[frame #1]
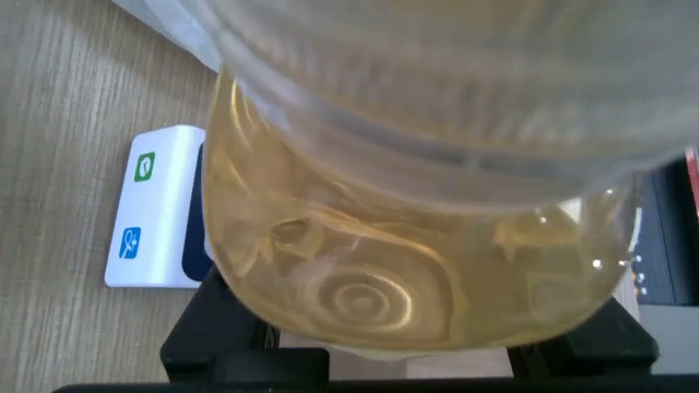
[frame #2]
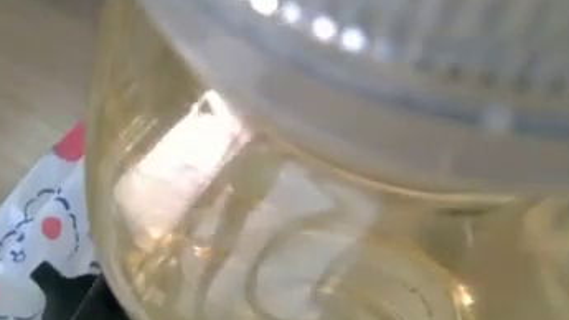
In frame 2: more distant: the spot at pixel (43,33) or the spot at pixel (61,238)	the spot at pixel (43,33)
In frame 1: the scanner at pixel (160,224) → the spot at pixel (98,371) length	0.091 m
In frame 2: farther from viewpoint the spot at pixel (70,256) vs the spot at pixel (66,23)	the spot at pixel (66,23)
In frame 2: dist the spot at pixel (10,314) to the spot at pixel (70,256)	0.036 m
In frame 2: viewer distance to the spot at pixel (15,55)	0.496 m
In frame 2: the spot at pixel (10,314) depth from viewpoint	0.245 m
